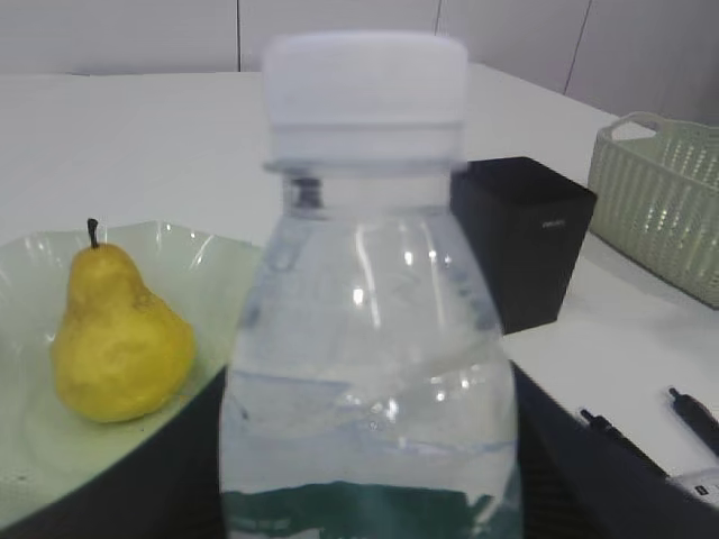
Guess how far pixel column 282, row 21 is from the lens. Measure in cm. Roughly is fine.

94

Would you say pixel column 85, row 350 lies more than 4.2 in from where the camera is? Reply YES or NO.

YES.

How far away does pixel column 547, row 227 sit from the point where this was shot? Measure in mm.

353

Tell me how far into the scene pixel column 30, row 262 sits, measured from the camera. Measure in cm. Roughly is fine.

35

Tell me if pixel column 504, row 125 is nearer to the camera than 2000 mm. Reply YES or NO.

YES.

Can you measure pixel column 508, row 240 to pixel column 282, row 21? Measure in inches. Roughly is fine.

29

